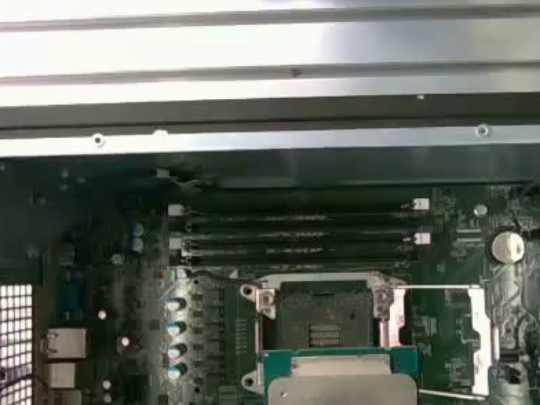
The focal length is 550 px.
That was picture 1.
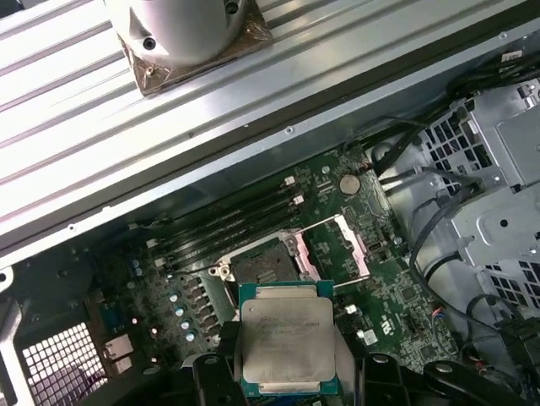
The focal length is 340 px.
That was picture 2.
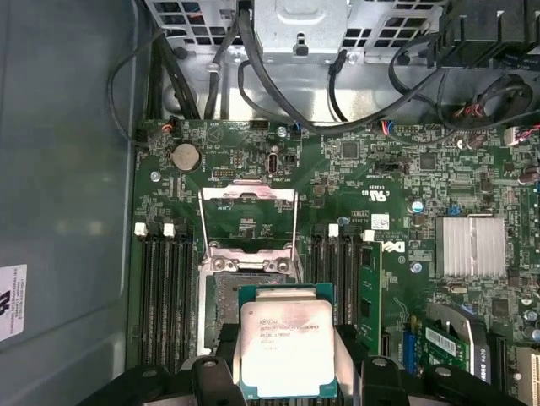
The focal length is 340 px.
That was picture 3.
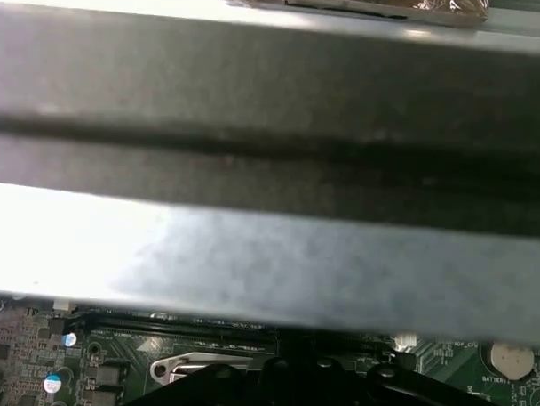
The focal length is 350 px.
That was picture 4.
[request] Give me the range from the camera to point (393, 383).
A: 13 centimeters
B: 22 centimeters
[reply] A
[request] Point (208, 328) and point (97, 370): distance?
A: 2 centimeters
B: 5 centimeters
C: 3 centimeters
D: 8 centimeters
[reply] B
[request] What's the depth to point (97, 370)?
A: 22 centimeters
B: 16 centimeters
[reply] B
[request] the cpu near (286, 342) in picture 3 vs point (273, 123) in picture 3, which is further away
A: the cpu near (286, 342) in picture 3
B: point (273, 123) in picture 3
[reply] B
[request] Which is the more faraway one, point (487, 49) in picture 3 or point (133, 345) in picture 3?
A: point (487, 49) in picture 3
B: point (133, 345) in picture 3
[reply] B
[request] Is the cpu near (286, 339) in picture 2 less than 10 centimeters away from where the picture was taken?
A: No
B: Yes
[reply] A
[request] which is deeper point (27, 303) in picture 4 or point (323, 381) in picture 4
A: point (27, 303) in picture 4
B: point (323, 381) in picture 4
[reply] A
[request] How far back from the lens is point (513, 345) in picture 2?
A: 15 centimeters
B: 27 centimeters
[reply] B
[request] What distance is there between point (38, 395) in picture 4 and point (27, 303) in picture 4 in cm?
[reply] 4 centimeters
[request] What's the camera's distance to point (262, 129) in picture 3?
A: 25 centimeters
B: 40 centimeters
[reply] A
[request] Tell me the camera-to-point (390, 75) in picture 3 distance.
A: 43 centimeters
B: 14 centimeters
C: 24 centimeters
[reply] C
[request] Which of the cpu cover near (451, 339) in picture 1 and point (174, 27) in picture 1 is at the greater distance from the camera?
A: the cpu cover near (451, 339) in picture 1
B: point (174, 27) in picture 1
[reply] B
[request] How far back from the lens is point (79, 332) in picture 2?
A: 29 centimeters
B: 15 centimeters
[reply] A
